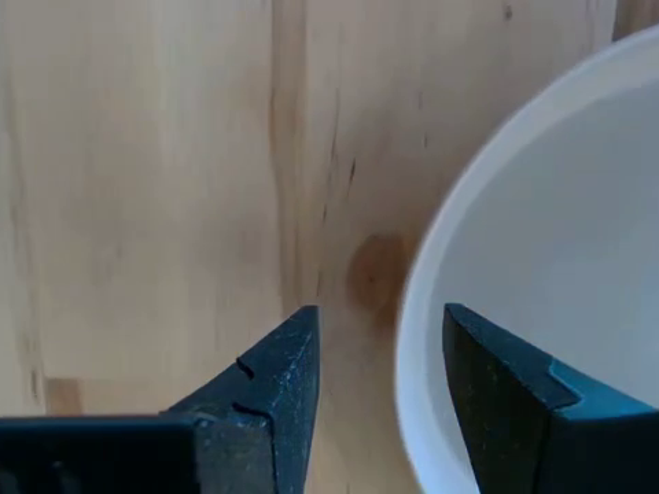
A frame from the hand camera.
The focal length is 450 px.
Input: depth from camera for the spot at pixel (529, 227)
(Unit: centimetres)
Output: 13.5 cm
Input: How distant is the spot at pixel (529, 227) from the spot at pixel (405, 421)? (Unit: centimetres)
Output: 7.0 cm
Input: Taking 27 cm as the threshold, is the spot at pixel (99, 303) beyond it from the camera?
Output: no
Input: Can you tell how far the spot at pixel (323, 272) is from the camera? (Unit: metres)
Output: 0.141 m
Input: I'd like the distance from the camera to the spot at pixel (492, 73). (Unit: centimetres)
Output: 12.8 cm
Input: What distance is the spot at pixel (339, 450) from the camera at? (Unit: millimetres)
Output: 152 mm
